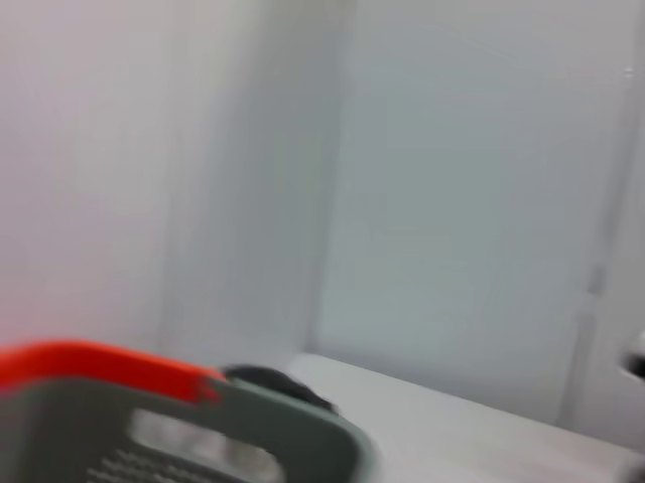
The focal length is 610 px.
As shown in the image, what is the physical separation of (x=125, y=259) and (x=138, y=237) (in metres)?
0.022

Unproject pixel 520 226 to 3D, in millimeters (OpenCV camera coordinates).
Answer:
(283, -26, 853)

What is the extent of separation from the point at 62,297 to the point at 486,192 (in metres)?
0.598

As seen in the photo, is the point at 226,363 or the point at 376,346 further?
the point at 376,346

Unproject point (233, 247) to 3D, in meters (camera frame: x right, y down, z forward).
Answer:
(-0.089, 0.001, 0.662)

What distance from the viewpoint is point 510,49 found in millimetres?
814

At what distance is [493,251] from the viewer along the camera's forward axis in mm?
871

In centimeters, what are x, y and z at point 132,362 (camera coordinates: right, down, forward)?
(-12.9, 8.3, 43.5)

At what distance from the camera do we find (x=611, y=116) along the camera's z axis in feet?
2.595

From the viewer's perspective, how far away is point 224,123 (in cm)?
60.2

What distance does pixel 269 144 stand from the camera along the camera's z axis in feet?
2.277

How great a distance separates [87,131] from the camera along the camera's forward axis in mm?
439

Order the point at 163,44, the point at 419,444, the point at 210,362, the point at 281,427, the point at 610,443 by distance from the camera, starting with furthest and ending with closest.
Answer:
the point at 610,443, the point at 419,444, the point at 210,362, the point at 163,44, the point at 281,427

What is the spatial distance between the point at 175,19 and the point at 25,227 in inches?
8.41

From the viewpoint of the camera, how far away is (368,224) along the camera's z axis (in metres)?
0.921

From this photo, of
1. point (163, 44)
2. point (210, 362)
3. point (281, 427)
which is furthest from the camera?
point (210, 362)

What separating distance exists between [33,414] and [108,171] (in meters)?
0.180

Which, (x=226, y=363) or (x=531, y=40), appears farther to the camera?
(x=531, y=40)

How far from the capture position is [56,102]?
41.0cm

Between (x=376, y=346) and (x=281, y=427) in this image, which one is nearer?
(x=281, y=427)

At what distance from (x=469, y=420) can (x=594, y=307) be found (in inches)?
9.01

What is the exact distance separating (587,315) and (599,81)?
1.021ft

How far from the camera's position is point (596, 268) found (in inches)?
32.71
